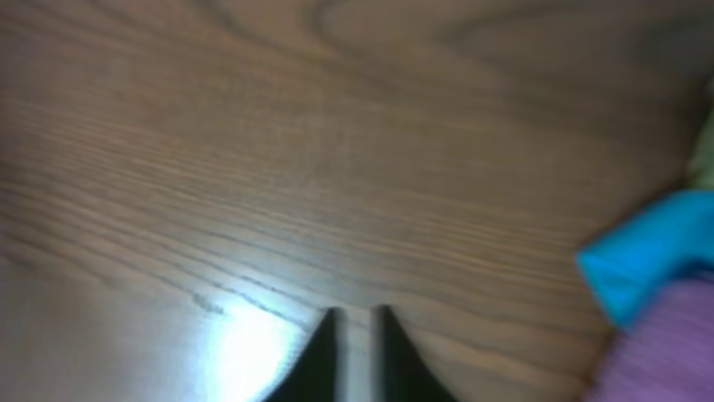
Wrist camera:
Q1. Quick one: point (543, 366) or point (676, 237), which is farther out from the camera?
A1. Point (543, 366).

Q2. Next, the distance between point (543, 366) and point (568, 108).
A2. 18.9 cm.

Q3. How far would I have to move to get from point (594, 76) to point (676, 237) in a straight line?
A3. 11.9 cm.

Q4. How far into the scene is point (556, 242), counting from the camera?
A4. 26.4 cm.

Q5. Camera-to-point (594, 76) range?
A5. 25.6 cm.

